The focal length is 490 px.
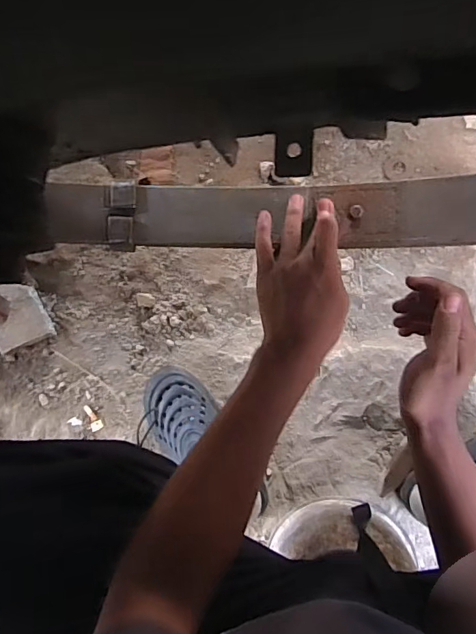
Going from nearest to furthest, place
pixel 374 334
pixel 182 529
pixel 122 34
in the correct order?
pixel 182 529, pixel 122 34, pixel 374 334

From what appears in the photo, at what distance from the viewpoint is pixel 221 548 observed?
0.39 meters

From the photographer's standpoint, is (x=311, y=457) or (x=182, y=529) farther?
(x=311, y=457)

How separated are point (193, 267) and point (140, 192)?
0.27 m

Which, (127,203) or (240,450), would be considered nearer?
(240,450)

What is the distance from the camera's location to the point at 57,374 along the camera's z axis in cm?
84.8

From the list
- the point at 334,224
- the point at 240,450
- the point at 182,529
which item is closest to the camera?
the point at 182,529

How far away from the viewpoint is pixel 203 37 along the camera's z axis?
2.150ft

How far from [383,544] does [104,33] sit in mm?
741

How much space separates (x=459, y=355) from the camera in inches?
16.92

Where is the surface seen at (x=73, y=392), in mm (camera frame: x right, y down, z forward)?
(-284, 130, 841)

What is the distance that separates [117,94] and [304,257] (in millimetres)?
374

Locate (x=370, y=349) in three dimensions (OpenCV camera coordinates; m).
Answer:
(0.202, 0.050, 0.750)

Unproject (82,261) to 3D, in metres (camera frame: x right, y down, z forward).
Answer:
(-0.257, -0.090, 0.815)

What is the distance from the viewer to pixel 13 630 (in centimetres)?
38.2

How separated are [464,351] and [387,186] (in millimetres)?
197

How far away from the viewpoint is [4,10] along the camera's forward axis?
0.57 metres

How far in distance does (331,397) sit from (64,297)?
477 millimetres

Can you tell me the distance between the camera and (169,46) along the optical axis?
653mm

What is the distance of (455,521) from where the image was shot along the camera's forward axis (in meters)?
0.43

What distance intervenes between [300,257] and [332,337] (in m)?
0.08

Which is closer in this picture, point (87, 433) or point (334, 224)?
point (334, 224)

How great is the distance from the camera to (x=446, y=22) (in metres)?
0.57
